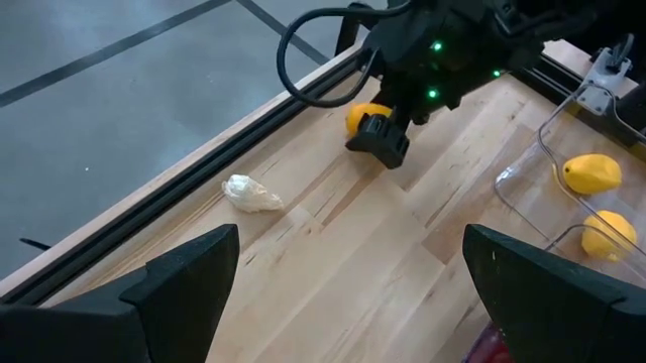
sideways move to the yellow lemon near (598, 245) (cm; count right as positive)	+32.3
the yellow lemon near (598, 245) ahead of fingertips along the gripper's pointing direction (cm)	25.1
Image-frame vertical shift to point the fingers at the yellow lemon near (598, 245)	down
